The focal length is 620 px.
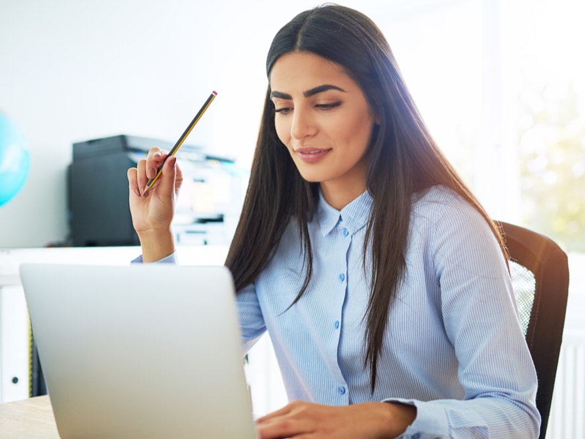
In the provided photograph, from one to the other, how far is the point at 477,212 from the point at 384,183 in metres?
0.17

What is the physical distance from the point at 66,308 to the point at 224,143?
2231 mm

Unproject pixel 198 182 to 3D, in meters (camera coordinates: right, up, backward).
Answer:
(-0.32, 0.13, -2.16)

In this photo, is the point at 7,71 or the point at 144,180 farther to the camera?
the point at 7,71

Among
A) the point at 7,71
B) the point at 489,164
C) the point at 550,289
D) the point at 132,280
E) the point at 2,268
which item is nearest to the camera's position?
the point at 132,280

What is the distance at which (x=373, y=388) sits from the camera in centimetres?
102

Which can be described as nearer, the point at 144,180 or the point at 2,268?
the point at 144,180

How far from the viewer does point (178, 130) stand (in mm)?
2583

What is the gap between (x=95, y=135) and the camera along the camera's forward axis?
88.0 inches

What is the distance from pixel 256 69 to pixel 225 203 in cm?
93

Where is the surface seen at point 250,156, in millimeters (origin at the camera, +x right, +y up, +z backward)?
(-199, 300, -2962)

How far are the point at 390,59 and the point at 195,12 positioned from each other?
6.05ft

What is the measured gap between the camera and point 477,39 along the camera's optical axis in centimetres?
242

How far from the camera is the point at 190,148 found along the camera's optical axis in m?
2.19

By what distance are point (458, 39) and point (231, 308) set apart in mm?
2230

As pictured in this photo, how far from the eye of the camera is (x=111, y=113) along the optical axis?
2298 mm

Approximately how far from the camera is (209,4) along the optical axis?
2741 mm

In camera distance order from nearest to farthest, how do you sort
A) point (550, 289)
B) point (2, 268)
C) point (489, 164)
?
point (550, 289), point (2, 268), point (489, 164)

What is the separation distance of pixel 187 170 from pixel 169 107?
0.52 m

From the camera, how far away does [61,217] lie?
2.10 meters

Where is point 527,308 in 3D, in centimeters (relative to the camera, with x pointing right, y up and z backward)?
(37, -14, -97)

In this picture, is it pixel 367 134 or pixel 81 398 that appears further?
pixel 367 134

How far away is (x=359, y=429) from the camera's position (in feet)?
2.23
